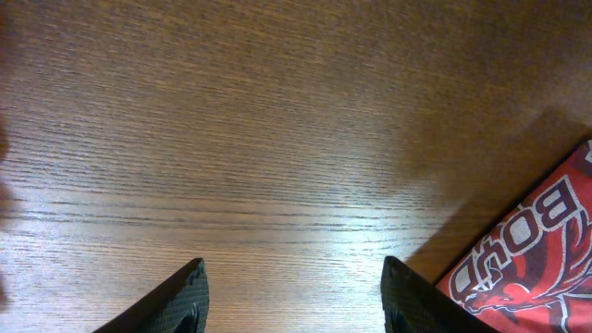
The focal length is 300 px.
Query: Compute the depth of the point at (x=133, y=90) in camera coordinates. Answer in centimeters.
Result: 13.2
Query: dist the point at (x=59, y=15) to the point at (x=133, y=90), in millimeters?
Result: 36
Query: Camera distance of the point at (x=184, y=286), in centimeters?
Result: 7.5
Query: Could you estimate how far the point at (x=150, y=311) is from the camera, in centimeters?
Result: 6.2
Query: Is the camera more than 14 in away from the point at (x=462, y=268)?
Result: Nope.
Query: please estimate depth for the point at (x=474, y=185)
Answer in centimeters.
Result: 18.8
